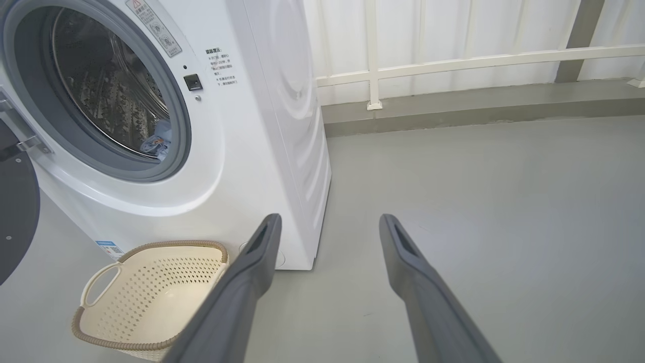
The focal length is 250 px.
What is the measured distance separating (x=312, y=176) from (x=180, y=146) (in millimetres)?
297

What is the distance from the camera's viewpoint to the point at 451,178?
0.779 meters

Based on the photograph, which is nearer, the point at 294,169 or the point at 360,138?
the point at 294,169

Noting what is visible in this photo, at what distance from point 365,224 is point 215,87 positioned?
0.505m

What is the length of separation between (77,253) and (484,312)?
1.202 m

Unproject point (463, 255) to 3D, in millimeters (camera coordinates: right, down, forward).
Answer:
(316, 166, 547)

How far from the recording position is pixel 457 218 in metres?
0.640

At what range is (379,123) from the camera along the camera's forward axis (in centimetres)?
109.7

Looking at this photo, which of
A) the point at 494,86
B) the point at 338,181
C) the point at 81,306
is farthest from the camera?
the point at 494,86

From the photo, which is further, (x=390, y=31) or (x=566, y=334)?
(x=390, y=31)

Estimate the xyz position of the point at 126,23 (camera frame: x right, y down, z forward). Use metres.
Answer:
(-0.261, -0.211, 0.313)

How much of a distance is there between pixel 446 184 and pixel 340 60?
0.700 meters

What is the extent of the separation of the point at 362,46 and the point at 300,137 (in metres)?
0.735

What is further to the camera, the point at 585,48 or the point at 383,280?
the point at 585,48

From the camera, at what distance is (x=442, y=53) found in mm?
1030

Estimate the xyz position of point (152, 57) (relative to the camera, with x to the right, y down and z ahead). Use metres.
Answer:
(-0.239, -0.175, 0.337)

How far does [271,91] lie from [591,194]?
0.834m

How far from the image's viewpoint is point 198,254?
561 mm

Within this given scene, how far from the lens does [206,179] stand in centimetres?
45.9

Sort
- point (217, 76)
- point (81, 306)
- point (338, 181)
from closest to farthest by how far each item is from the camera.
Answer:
point (217, 76) < point (81, 306) < point (338, 181)

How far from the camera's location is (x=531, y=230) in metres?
0.565

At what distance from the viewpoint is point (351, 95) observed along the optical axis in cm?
118.7

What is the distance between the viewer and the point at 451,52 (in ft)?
3.352
